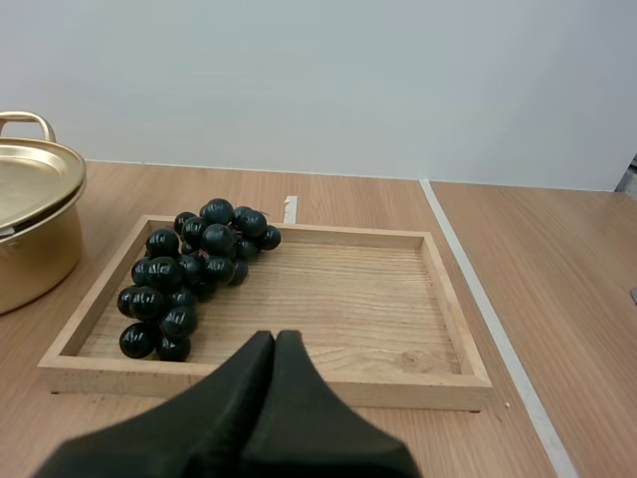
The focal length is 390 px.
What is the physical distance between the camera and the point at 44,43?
394mm

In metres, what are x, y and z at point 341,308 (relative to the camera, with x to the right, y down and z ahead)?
(0.016, 0.049, 0.291)

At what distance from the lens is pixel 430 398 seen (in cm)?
23.0

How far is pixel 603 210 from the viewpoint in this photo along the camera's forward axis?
465mm

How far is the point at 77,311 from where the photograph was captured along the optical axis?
0.25m

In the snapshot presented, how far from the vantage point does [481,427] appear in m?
0.23

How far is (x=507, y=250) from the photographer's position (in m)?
0.38

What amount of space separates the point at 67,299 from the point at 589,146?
57.7 centimetres

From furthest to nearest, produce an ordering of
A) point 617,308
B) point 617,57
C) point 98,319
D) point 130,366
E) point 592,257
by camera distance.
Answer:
point 617,57, point 592,257, point 617,308, point 98,319, point 130,366

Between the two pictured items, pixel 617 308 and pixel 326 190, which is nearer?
pixel 617 308

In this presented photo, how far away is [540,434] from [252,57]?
16.21 inches

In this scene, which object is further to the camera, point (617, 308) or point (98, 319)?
point (617, 308)

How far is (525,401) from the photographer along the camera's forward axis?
244mm

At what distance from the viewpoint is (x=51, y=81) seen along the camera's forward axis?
417 mm

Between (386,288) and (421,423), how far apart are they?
0.362ft

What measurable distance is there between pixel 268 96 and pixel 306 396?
1.341ft

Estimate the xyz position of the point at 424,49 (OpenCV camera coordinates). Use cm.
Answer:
(10.9, -20.4, 40.3)
